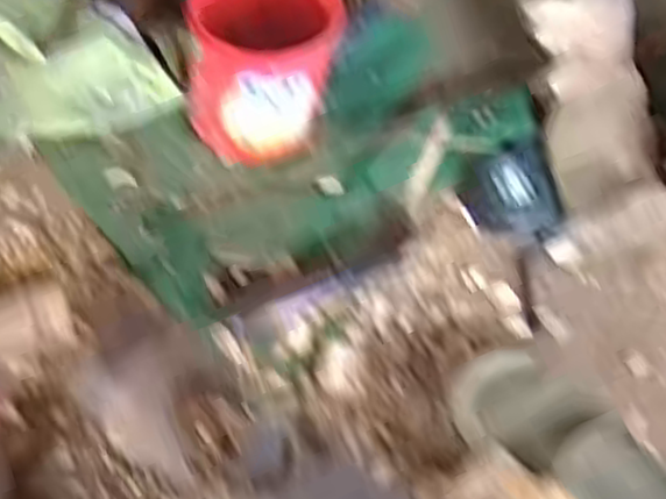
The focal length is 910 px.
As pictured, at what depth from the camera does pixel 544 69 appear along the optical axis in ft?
3.158

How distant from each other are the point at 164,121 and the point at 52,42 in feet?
0.459

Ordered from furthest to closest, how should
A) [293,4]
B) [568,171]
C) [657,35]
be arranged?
[657,35], [568,171], [293,4]

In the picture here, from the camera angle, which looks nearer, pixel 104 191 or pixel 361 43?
pixel 104 191

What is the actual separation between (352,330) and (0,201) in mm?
365

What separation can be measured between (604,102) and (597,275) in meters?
0.176

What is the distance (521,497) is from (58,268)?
447mm

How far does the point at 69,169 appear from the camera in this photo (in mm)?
896

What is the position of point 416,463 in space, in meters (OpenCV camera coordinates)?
(0.069, 0.184, 0.809)

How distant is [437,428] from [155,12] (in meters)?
0.506

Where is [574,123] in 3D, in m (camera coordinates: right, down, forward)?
(0.235, -0.125, 0.943)

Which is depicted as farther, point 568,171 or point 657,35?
point 657,35

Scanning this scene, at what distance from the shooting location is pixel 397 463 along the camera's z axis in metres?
0.806

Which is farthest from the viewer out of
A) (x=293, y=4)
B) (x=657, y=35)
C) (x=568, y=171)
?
(x=657, y=35)

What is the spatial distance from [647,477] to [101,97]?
23.97 inches

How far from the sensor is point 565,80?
95.1 centimetres

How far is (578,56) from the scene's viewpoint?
0.955 m

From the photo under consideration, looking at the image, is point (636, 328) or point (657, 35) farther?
point (657, 35)

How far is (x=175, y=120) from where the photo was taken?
3.076ft

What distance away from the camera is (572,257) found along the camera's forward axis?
924 millimetres

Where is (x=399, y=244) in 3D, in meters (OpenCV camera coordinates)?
(0.061, -0.005, 0.884)

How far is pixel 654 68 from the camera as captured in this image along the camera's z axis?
3.623ft

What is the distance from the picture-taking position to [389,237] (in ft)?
2.895
